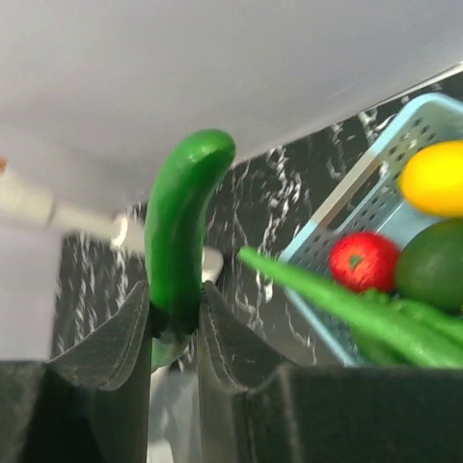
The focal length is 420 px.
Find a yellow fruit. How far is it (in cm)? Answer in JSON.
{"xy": [460, 177], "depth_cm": 33.1}
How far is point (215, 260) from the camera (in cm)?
56.4
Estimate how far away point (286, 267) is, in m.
0.384
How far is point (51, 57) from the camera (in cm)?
43.6
